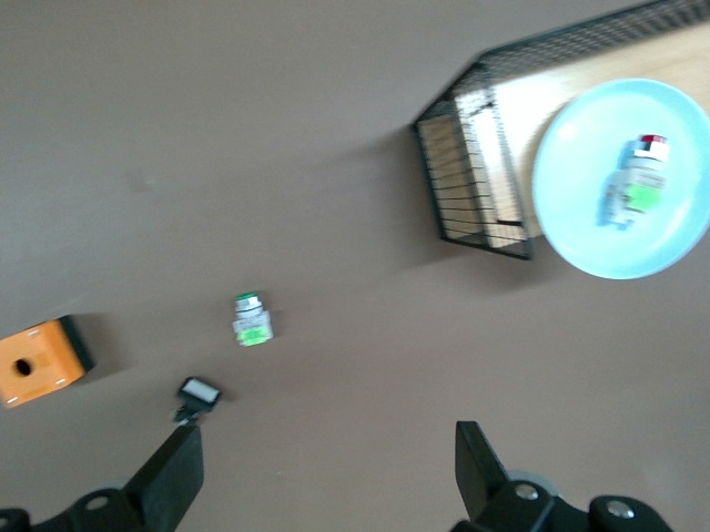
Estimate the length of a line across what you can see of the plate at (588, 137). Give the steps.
Real size ≈ 18.5 cm
Opposite edges: (621, 80), (621, 278)
Size in the image = 278 - 80 = 198 px
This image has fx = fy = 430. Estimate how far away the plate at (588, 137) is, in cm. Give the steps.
Depth = focal length · real size / size in the image = 430 · 18.5 / 198 = 40.2 cm
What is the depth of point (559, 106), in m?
0.397
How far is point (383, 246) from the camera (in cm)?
57.1
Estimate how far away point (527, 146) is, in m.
0.400
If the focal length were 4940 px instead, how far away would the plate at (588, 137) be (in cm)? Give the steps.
Depth = focal length · real size / size in the image = 4940 · 18.5 / 198 = 461.6 cm
